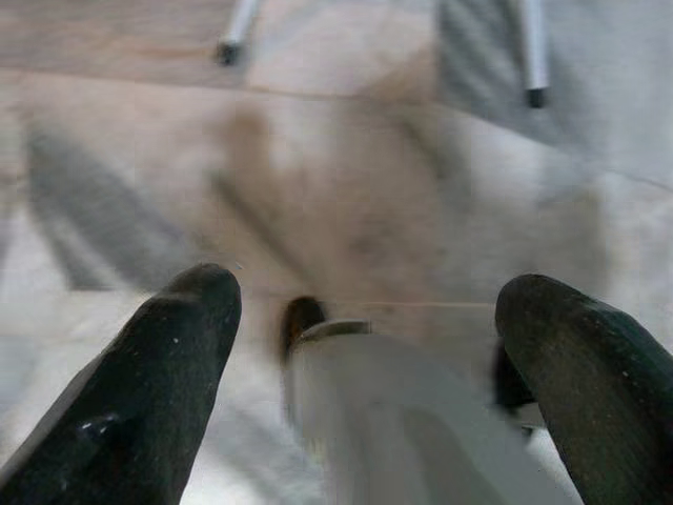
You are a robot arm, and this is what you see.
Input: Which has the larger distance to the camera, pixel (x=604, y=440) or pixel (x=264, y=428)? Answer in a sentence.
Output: It's pixel (x=264, y=428).
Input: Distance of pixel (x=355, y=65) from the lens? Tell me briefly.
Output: 26.0 inches from the camera.
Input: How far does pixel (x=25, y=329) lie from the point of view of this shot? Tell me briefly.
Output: Around 23.9 inches.
